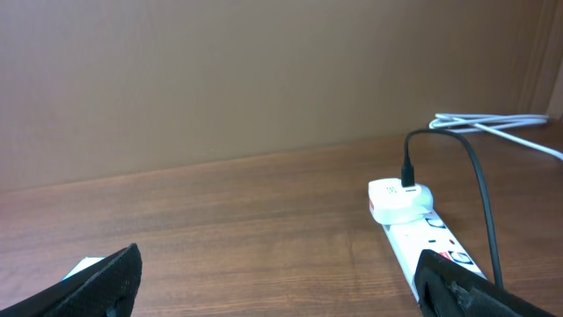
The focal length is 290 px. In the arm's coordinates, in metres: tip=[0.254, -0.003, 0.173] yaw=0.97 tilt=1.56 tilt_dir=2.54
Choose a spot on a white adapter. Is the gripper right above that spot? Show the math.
White adapter: at (401, 207)
Going straight down, the gripper lands: below the image
Gap right in the image ≈ 0.119 m
Gap up in the image ≈ 0.197 m
Image right, in the arm's axes = (cos(yaw), sin(yaw)) = (cos(0.97), sin(0.97)) = (0.565, 0.825)
Image up, in the arm's axes = (-sin(yaw), cos(yaw)) = (-0.825, 0.565)
Move = gap right × image right + gap up × image up = 0.119 × (0.565, 0.825) + 0.197 × (-0.825, 0.565) = (-0.095, 0.209) m
New position = tip + move = (0.254, -0.003) + (-0.095, 0.209) = (0.159, 0.206) m
Length of the move = √((-0.095)² + 0.209²) = 0.230 m
Lined up (within 0.02 m)? 0.230 ≥ 0.02, so no
